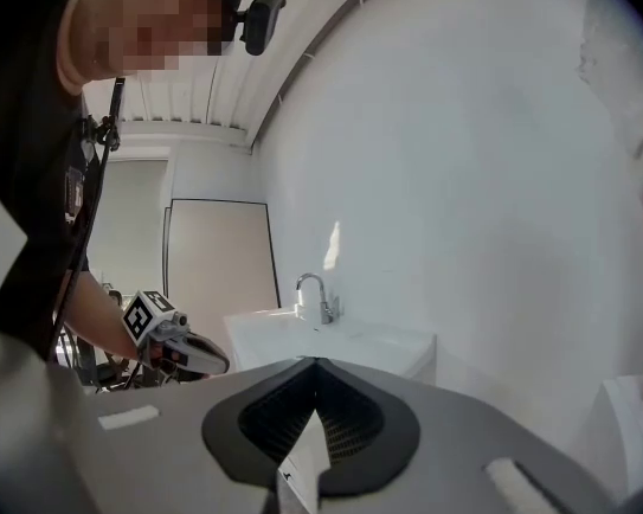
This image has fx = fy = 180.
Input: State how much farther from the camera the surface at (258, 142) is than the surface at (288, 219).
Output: About 71 centimetres
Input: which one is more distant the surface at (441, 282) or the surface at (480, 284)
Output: The surface at (441, 282)
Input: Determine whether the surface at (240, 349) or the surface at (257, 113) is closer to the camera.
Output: The surface at (240, 349)
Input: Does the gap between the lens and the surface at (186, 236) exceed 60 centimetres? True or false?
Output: True
